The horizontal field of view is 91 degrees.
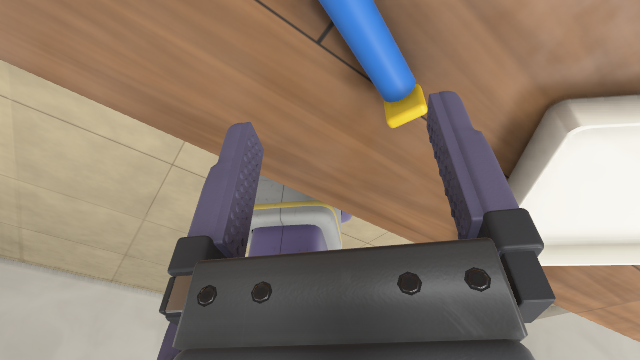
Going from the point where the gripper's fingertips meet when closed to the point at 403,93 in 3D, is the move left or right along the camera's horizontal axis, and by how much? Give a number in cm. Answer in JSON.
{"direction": "right", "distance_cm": 4.1}

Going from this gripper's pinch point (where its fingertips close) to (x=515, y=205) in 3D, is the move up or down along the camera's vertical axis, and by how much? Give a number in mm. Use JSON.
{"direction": "down", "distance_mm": 29}

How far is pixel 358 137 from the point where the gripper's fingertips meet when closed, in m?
0.116

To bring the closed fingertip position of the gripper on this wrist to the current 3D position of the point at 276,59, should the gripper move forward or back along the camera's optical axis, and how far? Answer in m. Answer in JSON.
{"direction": "forward", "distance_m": 0.066}

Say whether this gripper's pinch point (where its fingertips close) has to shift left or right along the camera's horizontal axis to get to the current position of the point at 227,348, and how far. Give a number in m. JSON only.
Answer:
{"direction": "left", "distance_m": 0.026}

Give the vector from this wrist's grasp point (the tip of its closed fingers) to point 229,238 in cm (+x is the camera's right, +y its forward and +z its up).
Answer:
(-3.5, -3.2, -4.1)

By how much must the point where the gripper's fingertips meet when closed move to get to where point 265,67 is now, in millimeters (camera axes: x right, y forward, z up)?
(-42, 70, 48)

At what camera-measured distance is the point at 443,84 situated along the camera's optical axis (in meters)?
0.204

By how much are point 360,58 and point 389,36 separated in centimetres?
1.8

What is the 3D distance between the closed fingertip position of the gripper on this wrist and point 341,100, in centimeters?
9.3

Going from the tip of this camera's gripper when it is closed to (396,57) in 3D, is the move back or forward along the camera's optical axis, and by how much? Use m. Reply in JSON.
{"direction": "forward", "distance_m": 0.044}

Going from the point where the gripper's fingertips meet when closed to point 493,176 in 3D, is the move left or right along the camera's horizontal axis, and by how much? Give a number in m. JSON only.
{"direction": "right", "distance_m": 0.040}

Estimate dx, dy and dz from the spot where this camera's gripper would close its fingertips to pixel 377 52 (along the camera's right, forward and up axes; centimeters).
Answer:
(2.2, 3.7, 4.4)

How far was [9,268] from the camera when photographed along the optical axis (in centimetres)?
231.7

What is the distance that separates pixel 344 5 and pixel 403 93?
6.1cm

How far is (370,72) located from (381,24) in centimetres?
2.5

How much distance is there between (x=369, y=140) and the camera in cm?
24.4

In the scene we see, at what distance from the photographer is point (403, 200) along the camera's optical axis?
30.3 centimetres

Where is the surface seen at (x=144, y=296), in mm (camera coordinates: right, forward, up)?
(-1519, 2729, -1009)

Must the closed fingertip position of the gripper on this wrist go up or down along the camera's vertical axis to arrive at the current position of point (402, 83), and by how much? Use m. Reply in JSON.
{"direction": "up", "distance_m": 0.032}
